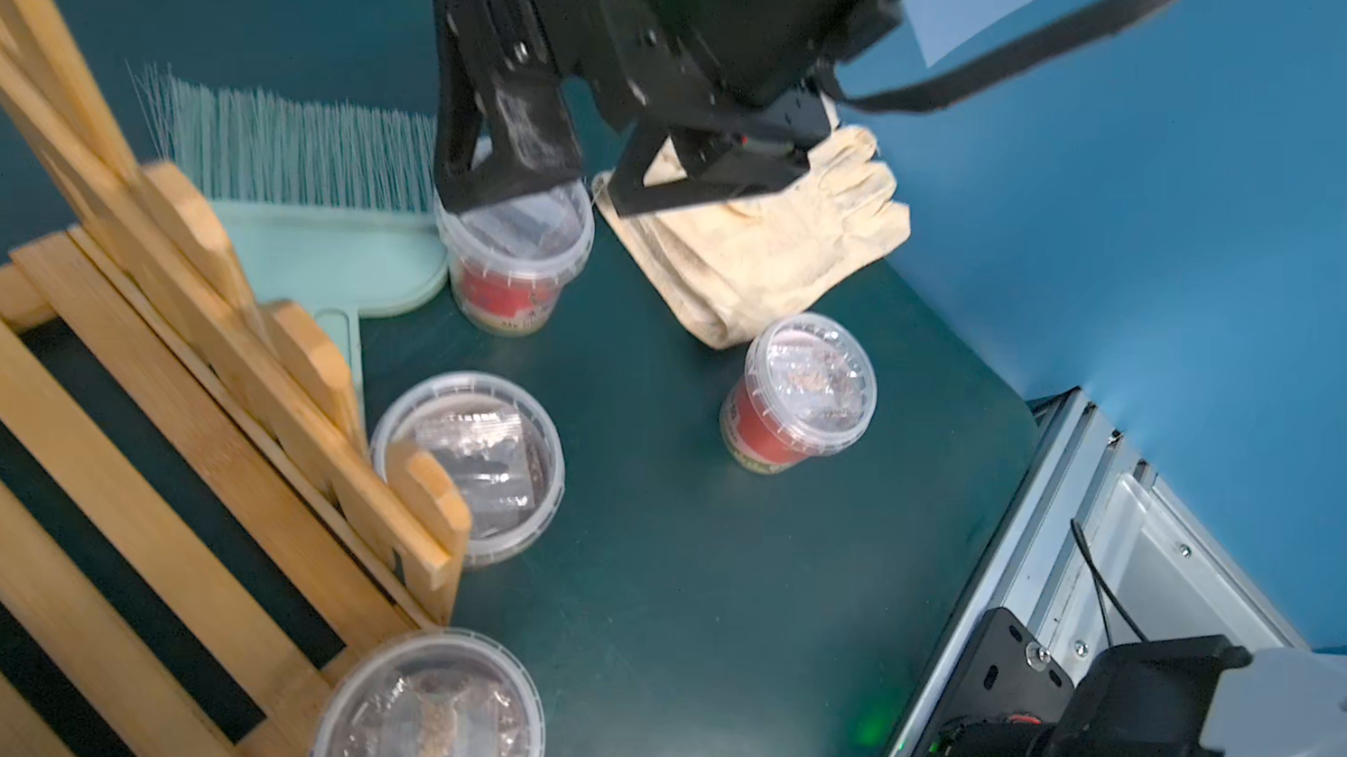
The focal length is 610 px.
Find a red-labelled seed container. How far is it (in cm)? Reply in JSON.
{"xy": [515, 244], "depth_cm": 25.8}
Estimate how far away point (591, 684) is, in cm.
27.1
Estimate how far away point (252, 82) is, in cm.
30.7
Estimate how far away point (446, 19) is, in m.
0.169
